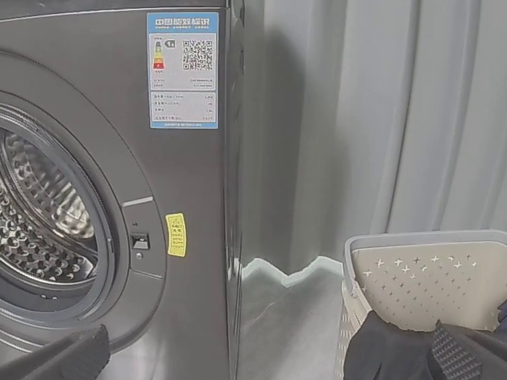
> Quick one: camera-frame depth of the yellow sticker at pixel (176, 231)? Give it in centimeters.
Approx. 37.2 centimeters
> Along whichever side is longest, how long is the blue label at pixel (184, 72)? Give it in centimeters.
Approx. 11.0 centimeters
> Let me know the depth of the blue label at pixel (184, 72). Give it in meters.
Approx. 0.317 meters
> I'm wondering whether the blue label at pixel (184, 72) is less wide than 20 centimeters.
Yes
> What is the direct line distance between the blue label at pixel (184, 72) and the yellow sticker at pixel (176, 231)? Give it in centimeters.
Approx. 17.2 centimeters
